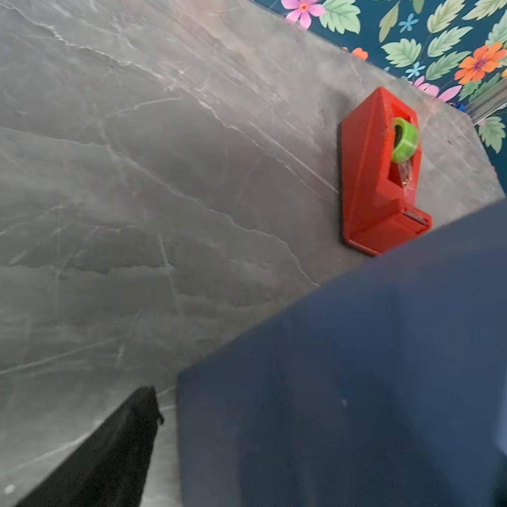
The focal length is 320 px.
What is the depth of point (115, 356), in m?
0.177
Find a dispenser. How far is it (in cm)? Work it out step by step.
Pixel: (377, 178)
Edges: (340, 177), (420, 165)
Size in pixels = sqrt((420 - 340)^2 + (177 - 165)^2) = 81 px
Actual size: about 8.0 cm
Distance = focal length * actual size / size in pixels = 320 * 8.0 / 81 = 31.6 cm
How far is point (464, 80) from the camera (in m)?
0.642
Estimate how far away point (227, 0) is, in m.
0.362
